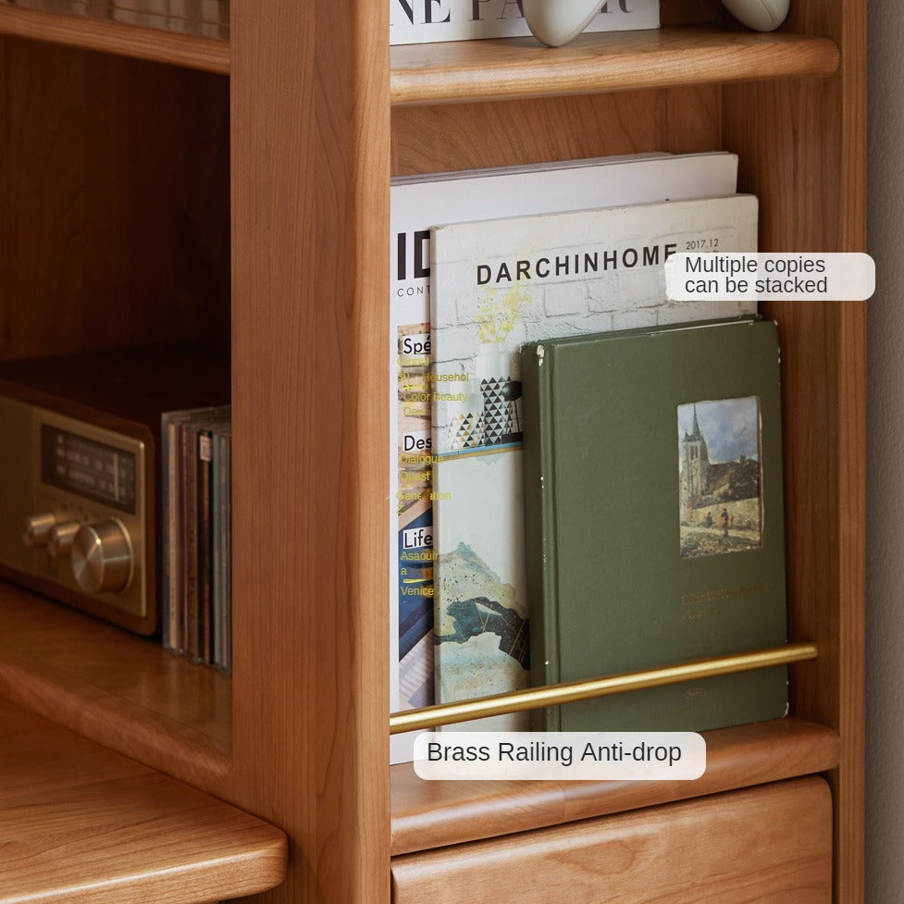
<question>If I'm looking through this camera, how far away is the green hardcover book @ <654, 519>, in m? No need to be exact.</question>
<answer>1.7 m.</answer>
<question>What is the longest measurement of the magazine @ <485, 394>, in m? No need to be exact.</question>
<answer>0.3 m.</answer>
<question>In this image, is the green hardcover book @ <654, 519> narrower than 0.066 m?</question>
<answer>Nope.</answer>
